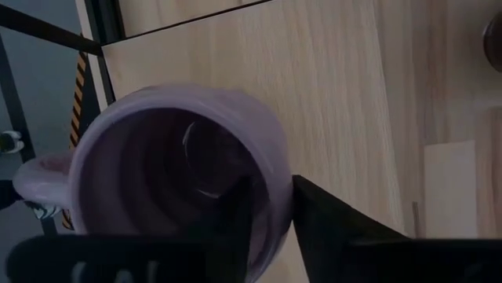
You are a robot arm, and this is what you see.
In this picture, the lilac mug at (169, 146) is left of the gripper or right? Answer in JSON.
=> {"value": "left"}
How far do I shift left or right to line up with the handle at (44, 193)? Use inches. Roughly is fine. Answer in JSON. Positive means right.
=> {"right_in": -4}
